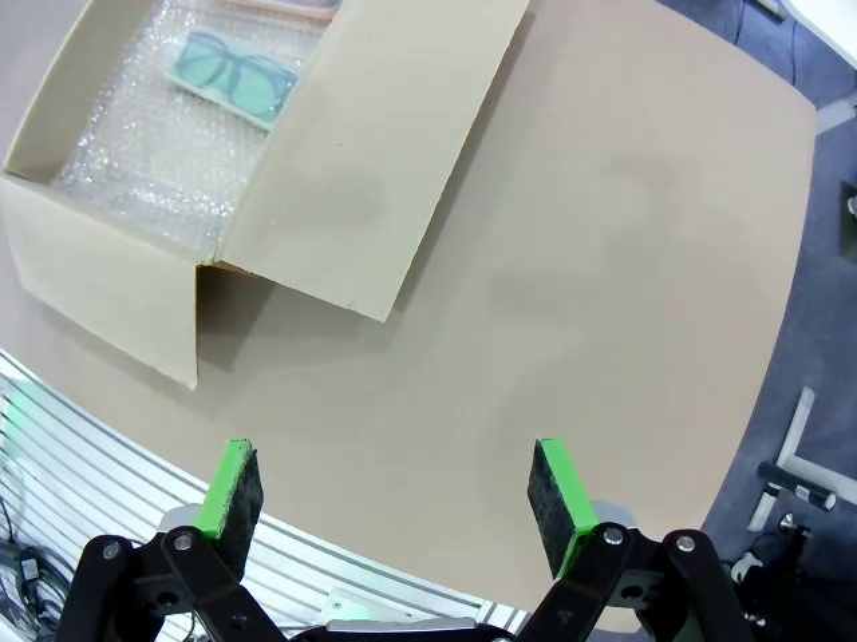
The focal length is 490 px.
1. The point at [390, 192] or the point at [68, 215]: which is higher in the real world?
The point at [68, 215]
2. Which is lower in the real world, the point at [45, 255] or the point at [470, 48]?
The point at [470, 48]
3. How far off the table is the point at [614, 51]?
0.0 centimetres
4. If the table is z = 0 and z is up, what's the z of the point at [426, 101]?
5.5 centimetres
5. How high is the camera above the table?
38.0 centimetres
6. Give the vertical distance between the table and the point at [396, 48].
7.6 centimetres
